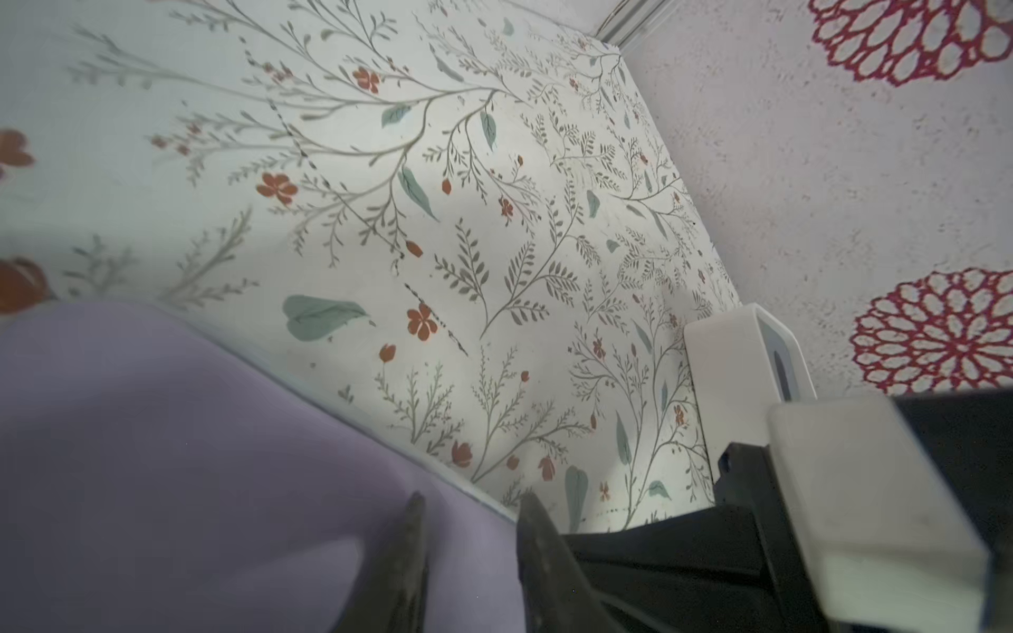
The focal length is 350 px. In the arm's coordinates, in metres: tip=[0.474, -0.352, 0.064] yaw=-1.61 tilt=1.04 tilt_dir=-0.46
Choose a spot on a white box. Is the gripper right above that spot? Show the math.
White box: at (745, 373)
Going straight down, the gripper lands at: (396, 506)
Offset right in the image ≈ 0.276 m
Offset up in the image ≈ 0.085 m
Image right, in the arm's axes = (cos(yaw), sin(yaw)) = (cos(-1.61), sin(-1.61)) = (-0.039, -0.999)
Image up, in the arm's axes = (-sin(yaw), cos(yaw)) = (0.999, -0.039)
Move = offset right × image right + offset up × image up = 0.276 × (-0.039, -0.999) + 0.085 × (0.999, -0.039) = (0.074, -0.279) m
Goal = tip + move = (0.474, -0.352) + (0.074, -0.279) = (0.548, -0.631) m
Length of the move = √(0.074² + (-0.279)²) = 0.289 m
Lined up (within 0.02 m)? 0.289 ≥ 0.02, so no
